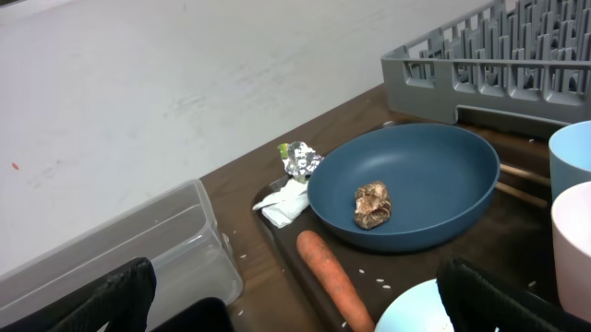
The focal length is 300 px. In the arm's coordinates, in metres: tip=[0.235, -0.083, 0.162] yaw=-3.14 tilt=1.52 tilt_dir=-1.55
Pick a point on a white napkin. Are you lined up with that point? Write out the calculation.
White napkin: at (283, 204)
Going straight down, the gripper lands: below the image
Offset right in the image ~ -0.070 m
Offset up in the image ~ 0.261 m
Image right, in the arm's axes = (cos(yaw), sin(yaw)) = (cos(-3.14), sin(-3.14)) = (-1.000, -0.002)
Image up, in the arm's axes = (-sin(yaw), cos(yaw)) = (0.002, -1.000)
Move = offset right * image right + offset up * image up = -0.070 * (-1.000, -0.002) + 0.261 * (0.002, -1.000) = (0.071, -0.261) m
New position = tip + move = (0.235, -0.083) + (0.071, -0.261) = (0.306, -0.344) m
Distance to move = sqrt(0.071**2 + (-0.261)**2) = 0.270 m
Lined up (within 0.02 m)? 0.270 >= 0.02, so no
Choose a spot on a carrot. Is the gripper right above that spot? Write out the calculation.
Carrot: at (315, 252)
Going straight down, the gripper lands: below the image
Offset right in the image ~ -0.027 m
Offset up in the image ~ 0.149 m
Image right, in the arm's axes = (cos(yaw), sin(yaw)) = (cos(-3.14), sin(-3.14)) = (-1.000, -0.002)
Image up, in the arm's axes = (-sin(yaw), cos(yaw)) = (0.002, -1.000)
Move = offset right * image right + offset up * image up = -0.027 * (-1.000, -0.002) + 0.149 * (0.002, -1.000) = (0.027, -0.149) m
New position = tip + move = (0.235, -0.083) + (0.027, -0.149) = (0.262, -0.232) m
Distance to move = sqrt(0.027**2 + (-0.149)**2) = 0.151 m
Lined up (within 0.02 m)? 0.151 >= 0.02, so no
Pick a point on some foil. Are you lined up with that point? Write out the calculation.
Foil: at (300, 158)
Going straight down, the gripper lands: below the image
Offset right in the image ~ -0.040 m
Offset up in the image ~ 0.346 m
Image right, in the arm's axes = (cos(yaw), sin(yaw)) = (cos(-3.14), sin(-3.14)) = (-1.000, -0.002)
Image up, in the arm's axes = (-sin(yaw), cos(yaw)) = (0.002, -1.000)
Move = offset right * image right + offset up * image up = -0.040 * (-1.000, -0.002) + 0.346 * (0.002, -1.000) = (0.041, -0.346) m
New position = tip + move = (0.235, -0.083) + (0.041, -0.346) = (0.276, -0.429) m
Distance to move = sqrt(0.041**2 + (-0.346)**2) = 0.348 m
Lined up (within 0.02 m)? 0.348 >= 0.02, so no
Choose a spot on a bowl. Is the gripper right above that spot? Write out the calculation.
Bowl: at (434, 161)
Going straight down, the gripper lands: below the image
Offset right in the image ~ 0.131 m
Offset up in the image ~ 0.265 m
Image right, in the arm's axes = (cos(yaw), sin(yaw)) = (cos(-3.14), sin(-3.14)) = (-1.000, -0.002)
Image up, in the arm's axes = (-sin(yaw), cos(yaw)) = (0.002, -1.000)
Move = offset right * image right + offset up * image up = 0.131 * (-1.000, -0.002) + 0.265 * (0.002, -1.000) = (-0.130, -0.265) m
New position = tip + move = (0.235, -0.083) + (-0.130, -0.265) = (0.105, -0.348) m
Distance to move = sqrt((-0.130)**2 + (-0.265)**2) = 0.295 m
Lined up (within 0.02 m)? 0.295 >= 0.02, so no
